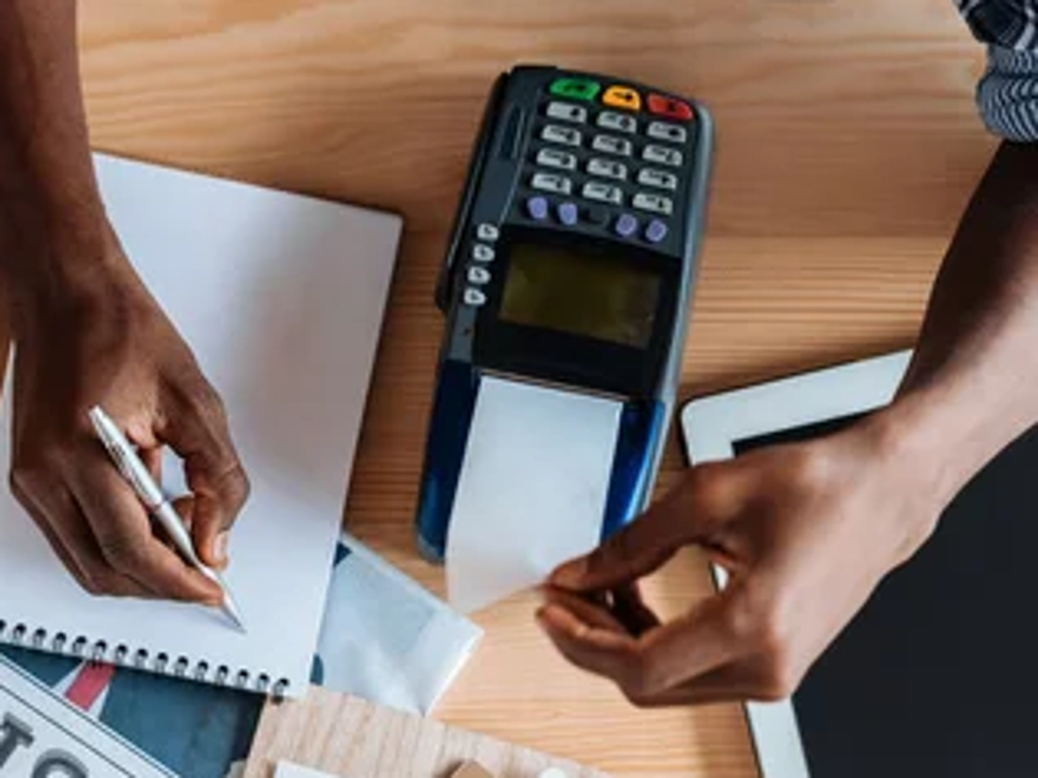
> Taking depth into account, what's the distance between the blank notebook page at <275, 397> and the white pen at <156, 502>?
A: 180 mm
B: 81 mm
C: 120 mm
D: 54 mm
B
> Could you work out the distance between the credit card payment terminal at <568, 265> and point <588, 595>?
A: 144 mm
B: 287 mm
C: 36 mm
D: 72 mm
A
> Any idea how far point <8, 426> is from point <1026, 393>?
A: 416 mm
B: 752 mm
A
